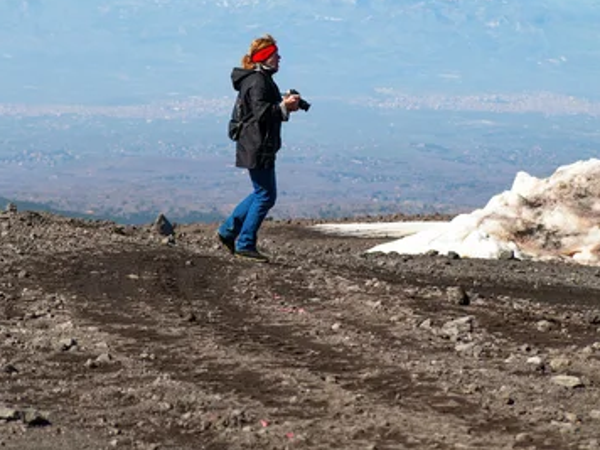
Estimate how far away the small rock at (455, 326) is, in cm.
1240.2
